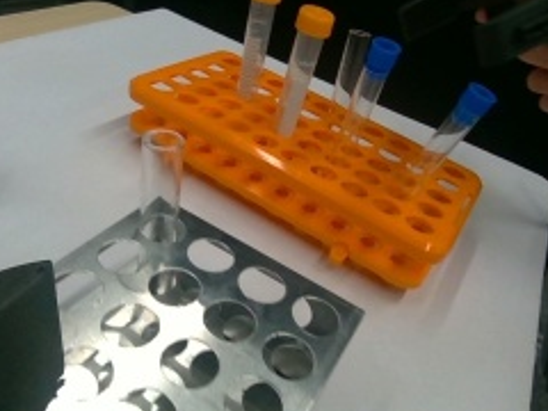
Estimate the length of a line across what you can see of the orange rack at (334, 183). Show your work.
Actual size ≈ 24.1 cm
Opposite edges: (132, 80), (455, 241)
Size in the image = √((455 - 132)² + (241 - 80)²) = 361 px
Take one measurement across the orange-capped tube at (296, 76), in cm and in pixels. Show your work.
Actual size ≈ 7.9 cm
Opposite edges: (278, 131), (319, 8)
Size in the image = √((319 - 278)² + (131 - 8)²) = 130 px
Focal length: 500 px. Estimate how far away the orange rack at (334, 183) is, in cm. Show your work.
Depth = focal length × actual size / size in the image = 500 × 24.1 / 361 = 33.4 cm
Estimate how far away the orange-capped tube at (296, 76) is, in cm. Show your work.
Depth = focal length × actual size / size in the image = 500 × 7.9 / 130 = 30.4 cm
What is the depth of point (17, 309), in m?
0.070
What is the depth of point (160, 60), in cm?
50.0
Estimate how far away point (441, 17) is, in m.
0.346
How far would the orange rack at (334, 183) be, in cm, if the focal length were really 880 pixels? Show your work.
Depth = focal length × actual size / size in the image = 880 × 24.1 / 361 = 58.7 cm
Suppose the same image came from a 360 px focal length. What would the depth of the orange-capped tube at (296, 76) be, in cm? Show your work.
Depth = focal length × actual size / size in the image = 360 × 7.9 / 130 = 21.9 cm
